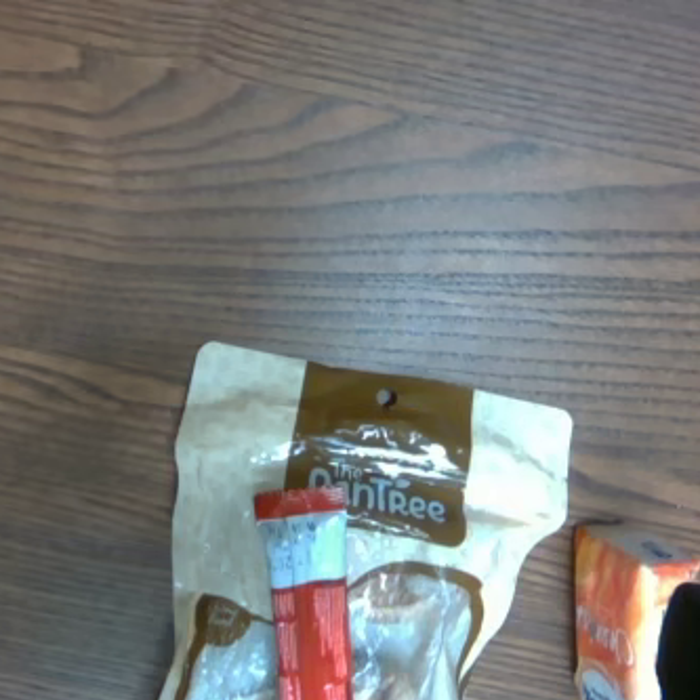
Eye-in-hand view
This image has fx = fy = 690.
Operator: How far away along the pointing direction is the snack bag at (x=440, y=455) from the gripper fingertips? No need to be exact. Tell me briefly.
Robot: I'd say 155 mm.
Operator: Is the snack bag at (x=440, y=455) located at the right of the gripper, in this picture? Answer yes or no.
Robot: yes
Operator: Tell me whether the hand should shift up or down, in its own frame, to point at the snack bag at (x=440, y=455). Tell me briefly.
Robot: It's down.
